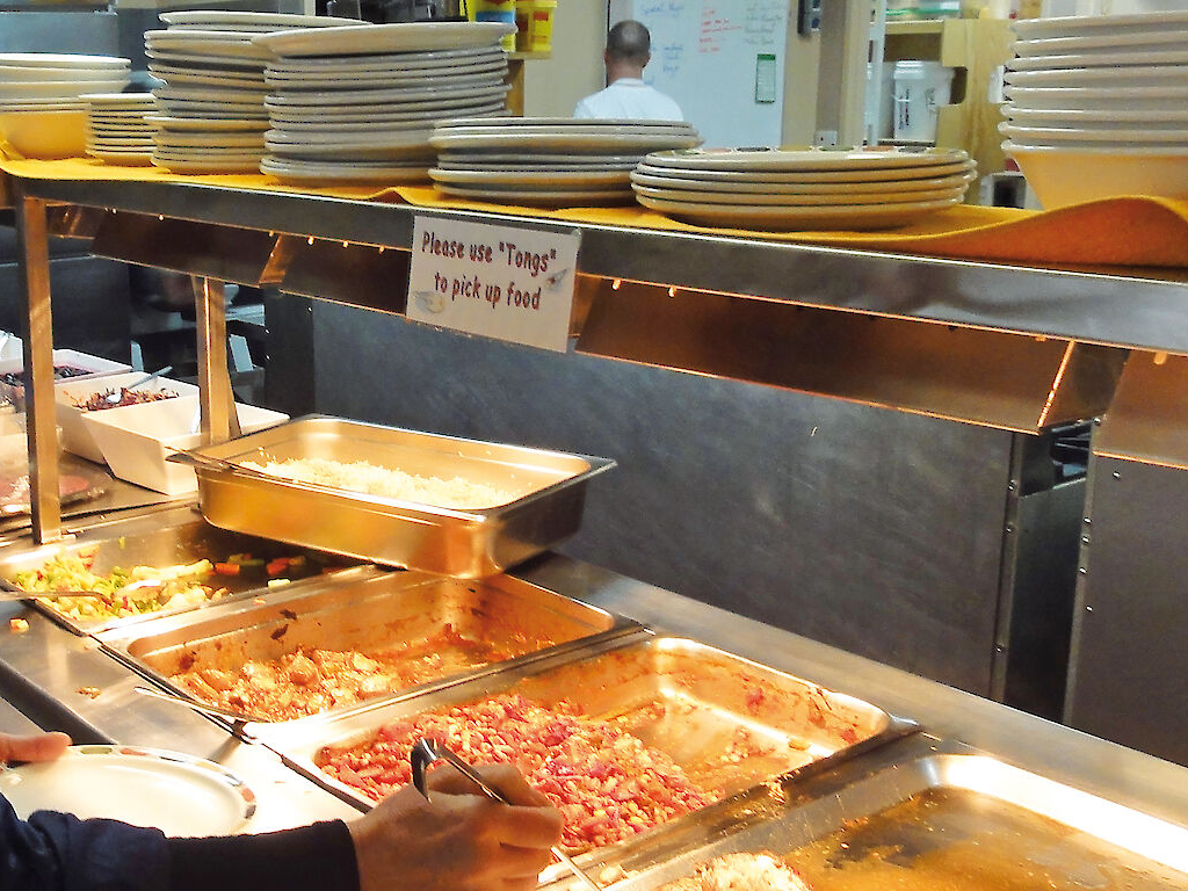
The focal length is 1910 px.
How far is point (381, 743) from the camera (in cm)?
169.9
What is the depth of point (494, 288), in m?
1.42
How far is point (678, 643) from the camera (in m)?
1.89
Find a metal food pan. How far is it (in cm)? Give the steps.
Location: (646, 687)
Endpoints: (254, 731), (908, 723)
Size in the image = √((908 - 254)² + (731 - 723)²) = 654 px
Physical size ≈ 62.3 cm
Distance from the camera = focal length · physical size / size in the image = 1910 · 62.3 / 654 = 181.9 cm
